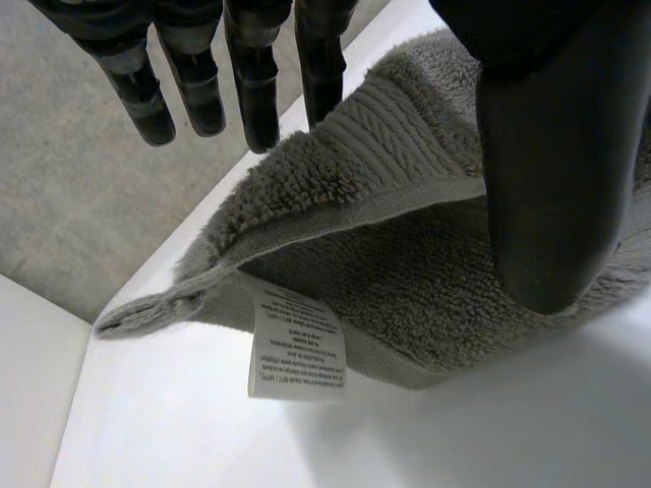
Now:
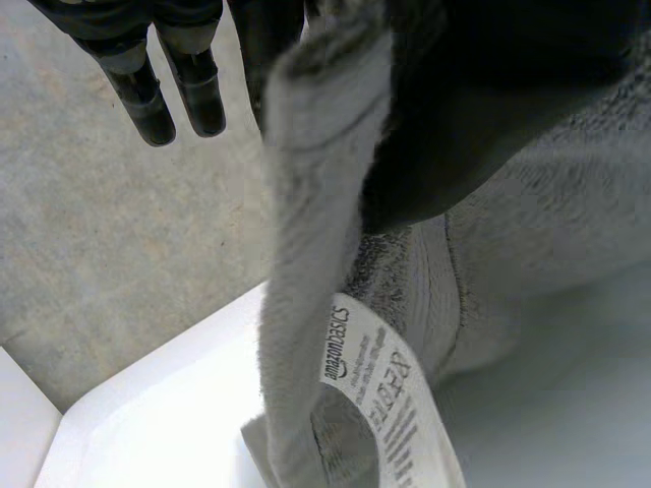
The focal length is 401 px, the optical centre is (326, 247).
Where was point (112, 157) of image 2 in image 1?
[25, 53]
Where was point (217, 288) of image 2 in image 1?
[197, 174]
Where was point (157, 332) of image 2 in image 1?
[152, 233]
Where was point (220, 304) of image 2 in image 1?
[206, 190]
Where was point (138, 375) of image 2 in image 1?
[145, 275]
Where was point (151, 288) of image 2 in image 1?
[129, 190]
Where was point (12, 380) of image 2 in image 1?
[30, 305]
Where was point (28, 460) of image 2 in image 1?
[67, 365]
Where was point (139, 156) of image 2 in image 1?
[56, 44]
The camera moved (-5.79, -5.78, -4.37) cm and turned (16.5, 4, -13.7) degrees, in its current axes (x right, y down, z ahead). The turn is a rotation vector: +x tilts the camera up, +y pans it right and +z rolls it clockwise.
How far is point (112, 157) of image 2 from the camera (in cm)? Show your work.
Match in image 1: (25, 53)
Lens distortion: small
Without the rotation = (25, 53) rotated by (-16.5, -4, 13.7) degrees = (56, 112)
Parallax in x = 56 - 112 = -56 px
Pixels from centre = 56 - 326 = -270 px
Depth = (focal length * move right - pixels from centre * move ahead) / parallax = (401 * (-5.79) - (-270) * (-4.37)) / (-56) = (-2321.79 - 1179.9) / (-56) = -3501.69 / (-56) = 62.5 cm
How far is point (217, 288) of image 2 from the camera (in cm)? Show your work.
Match in image 1: (197, 174)
Lens distortion: small
Without the rotation = (197, 174) rotated by (-16.5, -4, 13.7) degrees = (176, 257)
Parallax in x = 176 - 217 = -41 px
Pixels from centre = 176 - 326 = -150 px
Depth = (focal length * move right - pixels from centre * move ahead) / parallax = (401 * (-5.79) - (-150) * (-4.37)) / (-41) = (-2321.79 - 655.5) / (-41) = -2977.29 / (-41) = 72.6 cm
